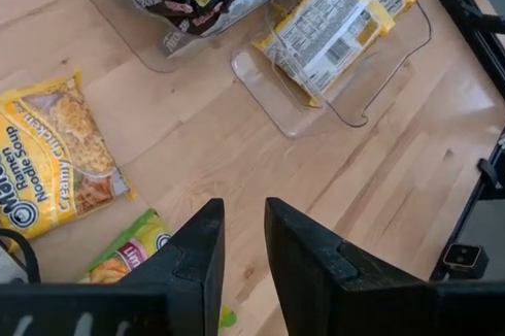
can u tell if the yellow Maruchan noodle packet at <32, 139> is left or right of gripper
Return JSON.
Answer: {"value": "left"}
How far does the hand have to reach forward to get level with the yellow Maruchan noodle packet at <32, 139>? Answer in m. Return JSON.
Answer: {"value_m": 0.176}
